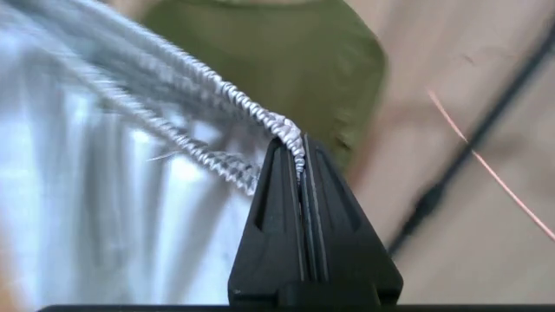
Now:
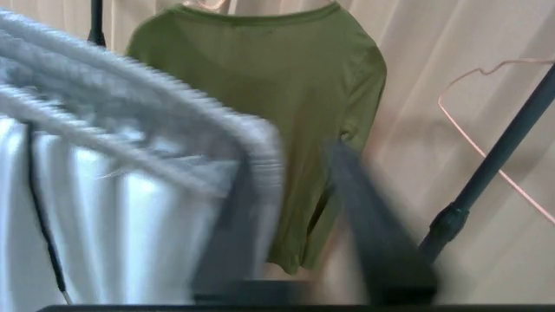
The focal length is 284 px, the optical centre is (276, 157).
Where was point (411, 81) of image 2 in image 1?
[406, 69]
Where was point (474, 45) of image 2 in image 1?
[468, 35]
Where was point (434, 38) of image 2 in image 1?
[429, 27]
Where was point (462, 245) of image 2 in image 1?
[450, 227]
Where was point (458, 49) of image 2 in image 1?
[452, 39]
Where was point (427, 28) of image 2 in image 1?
[424, 17]
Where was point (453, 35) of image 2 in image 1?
[448, 24]
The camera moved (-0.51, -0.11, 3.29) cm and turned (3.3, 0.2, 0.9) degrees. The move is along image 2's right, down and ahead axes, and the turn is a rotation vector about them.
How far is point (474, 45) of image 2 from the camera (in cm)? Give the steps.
In image 1: (468, 35)
Lens distortion: small
Corrected for the turn = (468, 35) rotated by (-3.3, -0.2, -0.9) degrees = (460, 51)
Shift in x = 460 - 474 = -14 px
Pixels from centre = 460 - 276 = 184 px
Depth = (focal length * move right - pixels from centre * move ahead) / shift = (284 * (-0.51) - 184 * 3.29) / (-14) = (-144.84 - 605.36) / (-14) = -750.2 / (-14) = 53.6 cm
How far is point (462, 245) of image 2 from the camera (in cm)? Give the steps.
In image 1: (450, 227)
Lens distortion: small
Corrected for the turn = (450, 227) rotated by (-3.3, -0.2, -0.9) degrees = (453, 242)
Shift in x = 453 - 462 = -9 px, too small to triangulate
Estimated depth ≈ 71.0 cm
